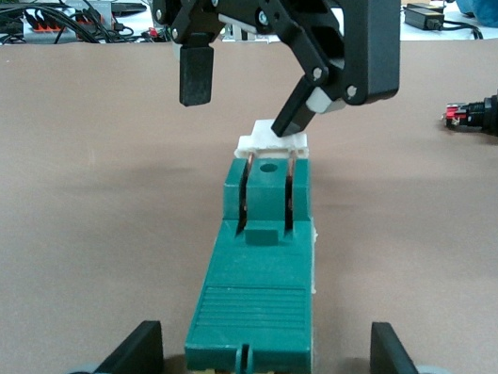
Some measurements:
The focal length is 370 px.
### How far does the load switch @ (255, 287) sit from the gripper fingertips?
~0.039m

